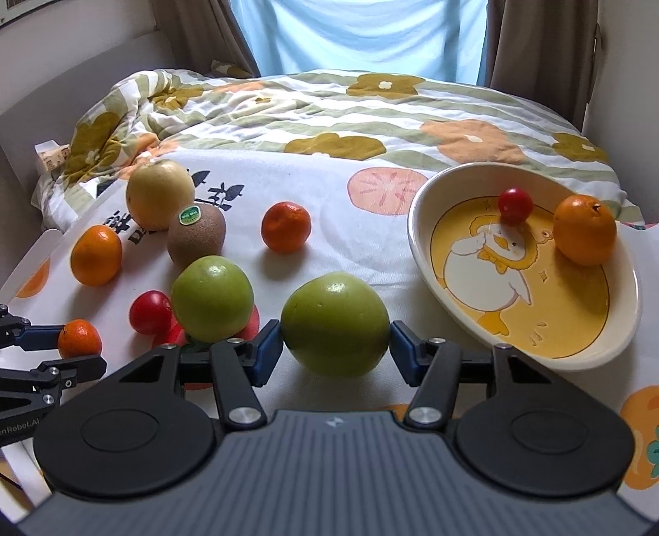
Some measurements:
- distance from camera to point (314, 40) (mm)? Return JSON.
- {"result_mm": 1299}
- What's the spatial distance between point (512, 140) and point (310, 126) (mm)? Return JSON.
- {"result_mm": 579}
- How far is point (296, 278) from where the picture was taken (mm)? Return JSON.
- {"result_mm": 221}
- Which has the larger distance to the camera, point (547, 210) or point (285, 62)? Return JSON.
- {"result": "point (285, 62)"}
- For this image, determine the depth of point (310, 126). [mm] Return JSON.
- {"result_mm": 830}
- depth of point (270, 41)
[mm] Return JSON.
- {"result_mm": 1349}
